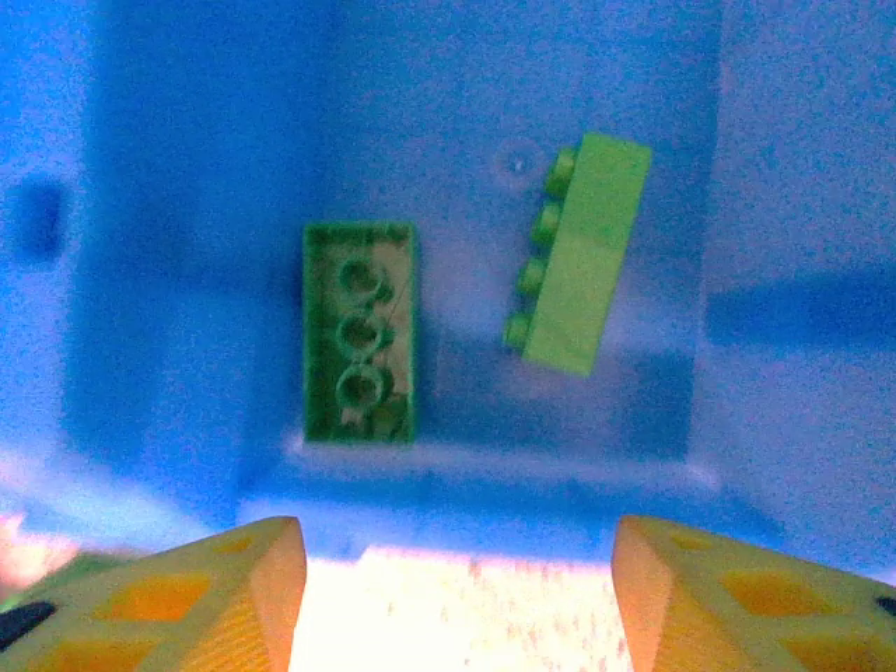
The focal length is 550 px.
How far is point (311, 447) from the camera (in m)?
0.157
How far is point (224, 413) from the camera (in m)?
0.117
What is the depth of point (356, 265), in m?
0.160
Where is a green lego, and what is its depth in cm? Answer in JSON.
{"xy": [595, 181], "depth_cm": 14.7}
